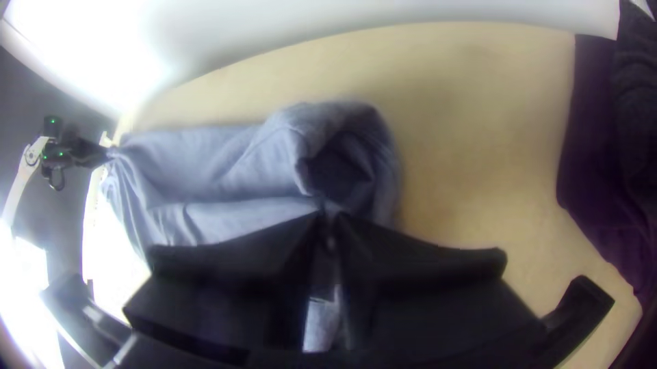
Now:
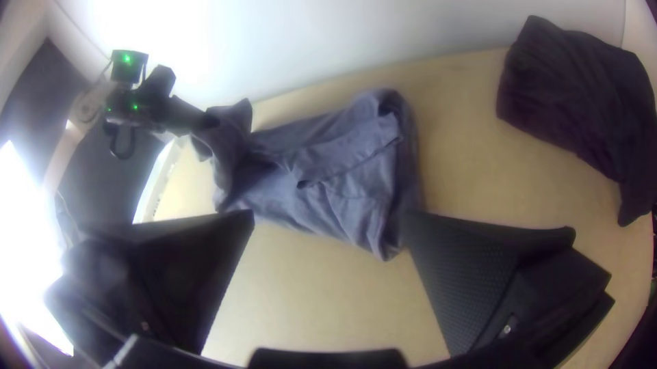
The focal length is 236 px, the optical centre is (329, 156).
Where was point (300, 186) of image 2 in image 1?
hidden
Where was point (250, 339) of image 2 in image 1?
out of view
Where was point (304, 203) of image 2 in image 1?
hidden
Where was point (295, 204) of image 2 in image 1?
hidden
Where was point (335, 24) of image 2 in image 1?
out of view
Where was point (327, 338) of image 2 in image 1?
out of view
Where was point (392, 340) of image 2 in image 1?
out of view
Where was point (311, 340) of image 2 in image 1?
out of view
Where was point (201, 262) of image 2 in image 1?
on the gripper
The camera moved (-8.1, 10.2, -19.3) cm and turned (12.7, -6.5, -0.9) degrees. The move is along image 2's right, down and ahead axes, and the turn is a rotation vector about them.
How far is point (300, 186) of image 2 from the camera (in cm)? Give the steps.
Match in image 1: hidden, so can't triangulate
Depth by eye ≈ 35.8 cm
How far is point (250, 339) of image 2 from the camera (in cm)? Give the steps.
Match in image 1: out of view, so can't triangulate
Depth by eye ≈ 26.3 cm
